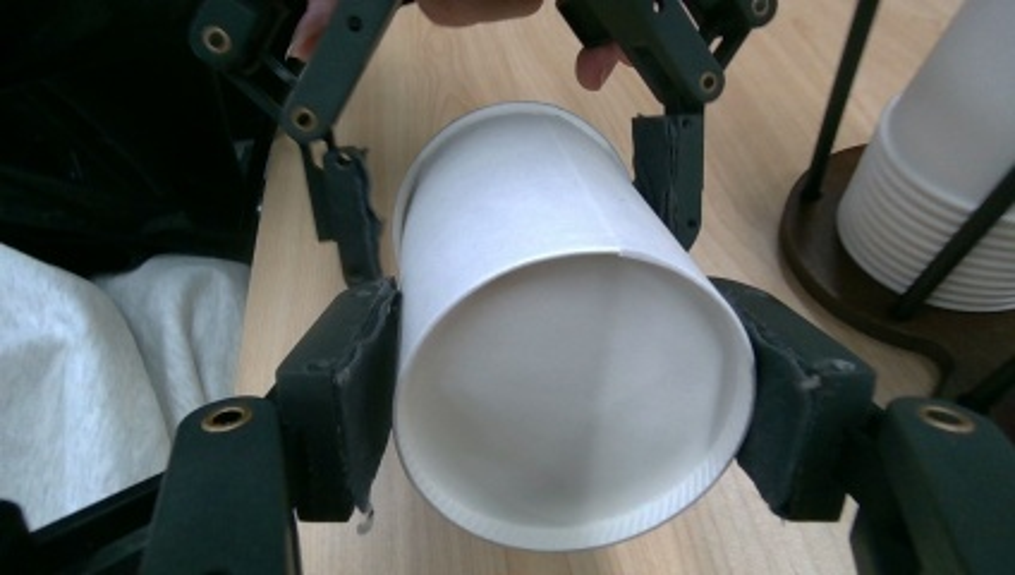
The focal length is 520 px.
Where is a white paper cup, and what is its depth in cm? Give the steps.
Location: (575, 391)
Edge pixels: (404, 328), (741, 324)
Span in pixels = √((741 - 404)² + (328 - 324)²) = 337 px
True span ≈ 4.8 cm
Depth = focal length · true span / span in pixels = 520 · 4.8 / 337 = 7.4 cm
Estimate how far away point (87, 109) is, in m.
0.280
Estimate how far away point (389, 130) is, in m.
0.336
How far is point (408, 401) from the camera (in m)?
0.076
